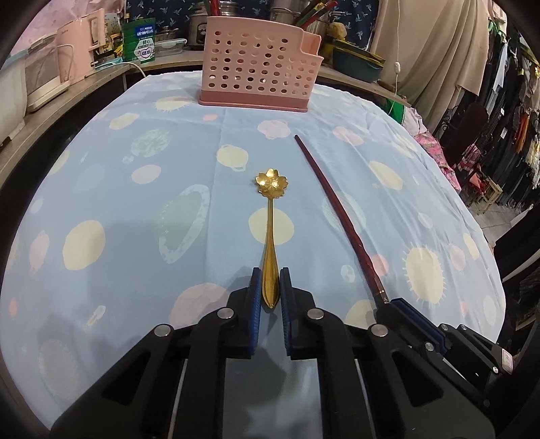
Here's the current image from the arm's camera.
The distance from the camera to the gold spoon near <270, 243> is 5.8 inches.
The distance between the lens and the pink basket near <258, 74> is 9.9 inches.
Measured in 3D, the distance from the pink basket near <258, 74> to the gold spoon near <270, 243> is 10.0 inches.
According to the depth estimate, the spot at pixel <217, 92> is 10.5 inches from the camera.
